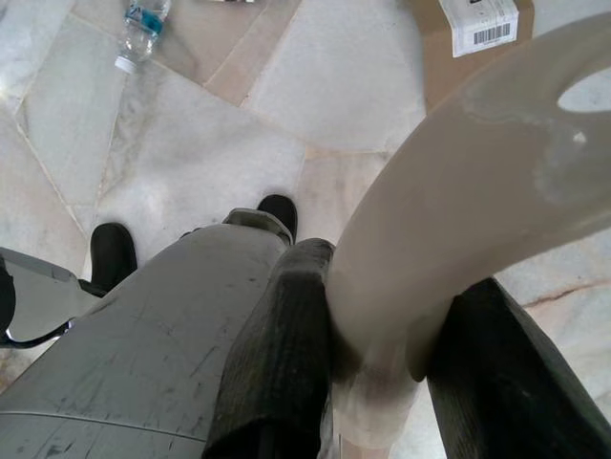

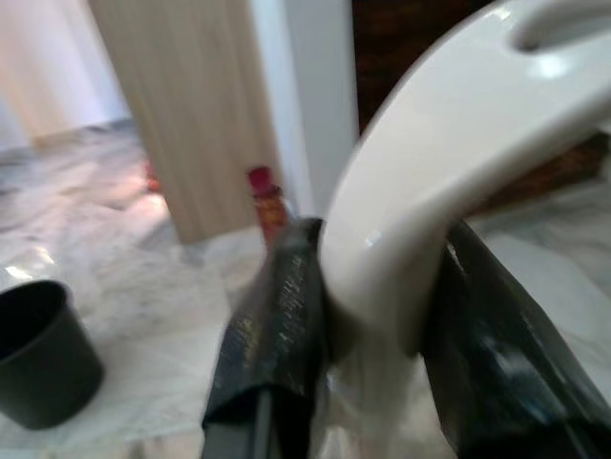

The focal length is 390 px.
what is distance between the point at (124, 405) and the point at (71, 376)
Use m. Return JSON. {"answer_m": 0.150}
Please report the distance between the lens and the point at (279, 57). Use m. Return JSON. {"answer_m": 0.929}
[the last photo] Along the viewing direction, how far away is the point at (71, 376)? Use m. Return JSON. {"answer_m": 0.911}
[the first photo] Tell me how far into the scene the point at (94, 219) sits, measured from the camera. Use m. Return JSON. {"answer_m": 0.657}
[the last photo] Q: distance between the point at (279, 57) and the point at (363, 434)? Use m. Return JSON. {"answer_m": 0.953}
